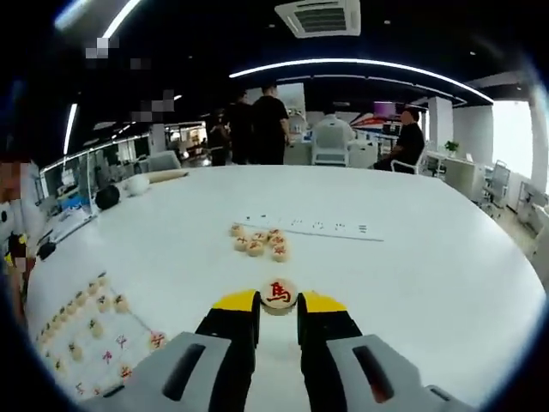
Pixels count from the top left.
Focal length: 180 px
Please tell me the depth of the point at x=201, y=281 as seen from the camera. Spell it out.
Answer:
twenty-two centimetres
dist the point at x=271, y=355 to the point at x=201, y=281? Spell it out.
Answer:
fourteen centimetres
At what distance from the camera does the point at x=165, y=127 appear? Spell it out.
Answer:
four hundred eighteen centimetres
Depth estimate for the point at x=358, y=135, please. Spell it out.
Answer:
four hundred thirty-one centimetres
